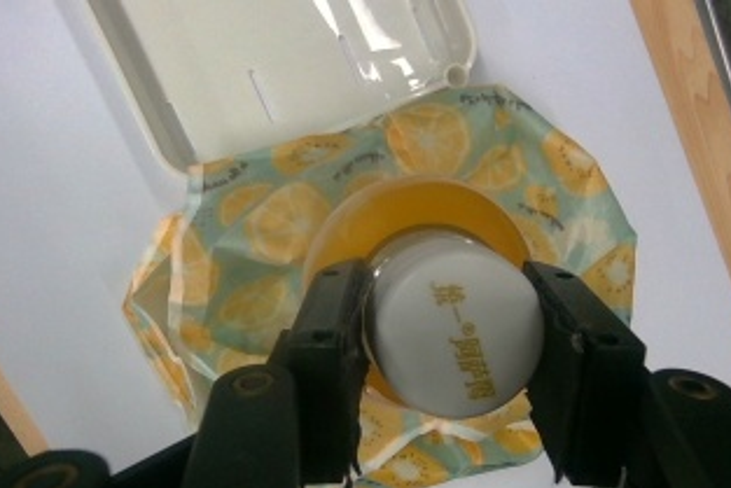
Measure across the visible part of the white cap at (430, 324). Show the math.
Physical size ≈ 3.2 cm
Edges: (367, 324), (542, 324)
Apparent size = 542 - 367 = 175 px
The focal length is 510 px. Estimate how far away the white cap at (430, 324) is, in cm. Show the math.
Distance from the camera = focal length × physical size / apparent size = 510 × 3.2 / 175 = 9.3 cm
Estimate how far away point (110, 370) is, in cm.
32.0
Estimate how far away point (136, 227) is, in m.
0.316
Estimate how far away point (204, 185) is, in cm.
26.2
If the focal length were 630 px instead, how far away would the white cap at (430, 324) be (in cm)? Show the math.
Distance from the camera = focal length × physical size / apparent size = 630 × 3.2 / 175 = 11.5 cm
